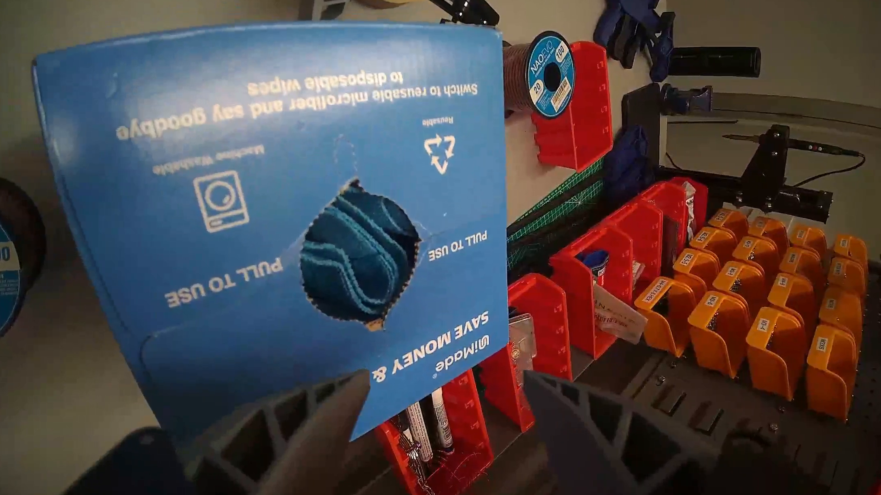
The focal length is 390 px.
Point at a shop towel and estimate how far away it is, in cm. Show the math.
Position in the image: (360, 253)
Opposite edges: (322, 312), (393, 200)
Apparent size = sqrt((393 - 322)**2 + (312 - 200)**2) = 133 px
Real size ~ 5.4 cm
Depth = focal length * real size / apparent size = 390 * 5.4 / 133 = 15.8 cm
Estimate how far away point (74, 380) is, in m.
0.28
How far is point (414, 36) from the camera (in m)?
0.15
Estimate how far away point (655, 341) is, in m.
0.55
